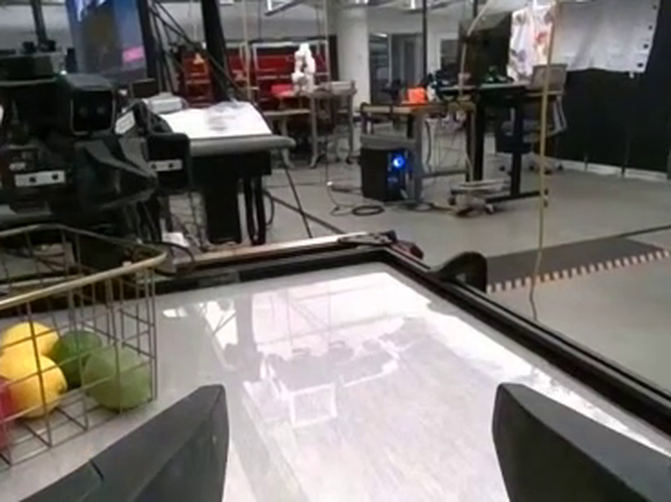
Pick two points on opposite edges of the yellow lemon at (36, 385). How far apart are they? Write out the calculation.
Real span ≈ 5.6 cm
Edges: (14, 350), (51, 408)
Apparent span = √((51 - 14)² + (408 - 350)²) = 69 px
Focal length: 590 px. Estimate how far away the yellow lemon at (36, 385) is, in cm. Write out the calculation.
Distance = focal length · real span / apparent span = 590 · 5.6 / 69 = 47.9 cm
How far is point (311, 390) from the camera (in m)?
0.495
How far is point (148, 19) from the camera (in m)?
0.912
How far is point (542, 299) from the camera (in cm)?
270.7
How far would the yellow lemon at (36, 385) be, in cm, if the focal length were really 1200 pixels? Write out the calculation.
Distance = focal length · real span / apparent span = 1200 · 5.6 / 69 = 97.4 cm
